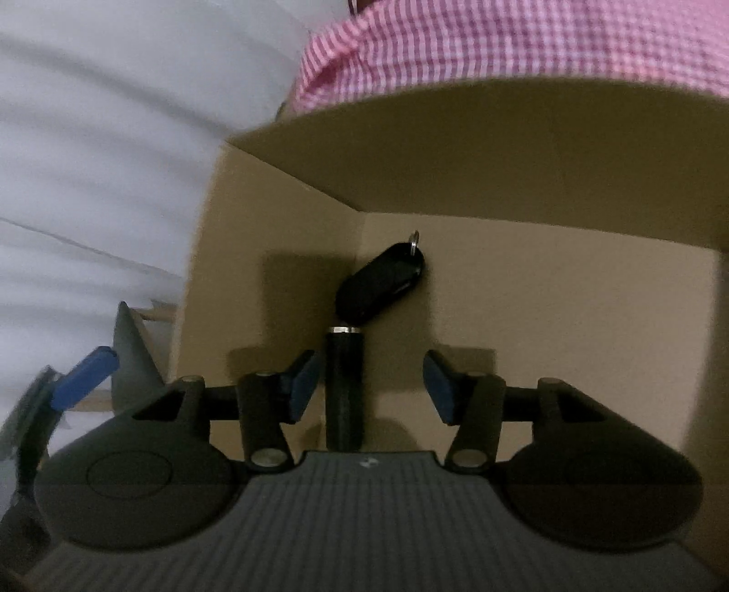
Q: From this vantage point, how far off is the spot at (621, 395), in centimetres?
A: 14.3 cm, roughly.
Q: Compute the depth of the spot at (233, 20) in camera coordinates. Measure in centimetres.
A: Close to 79.1 cm.
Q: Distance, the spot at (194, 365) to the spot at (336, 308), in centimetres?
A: Close to 10.2 cm.
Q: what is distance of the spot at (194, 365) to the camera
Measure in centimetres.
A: It's roughly 15.1 cm from the lens.
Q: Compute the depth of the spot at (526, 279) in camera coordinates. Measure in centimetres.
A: Roughly 18.3 cm.
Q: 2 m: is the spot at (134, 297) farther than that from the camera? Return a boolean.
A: False
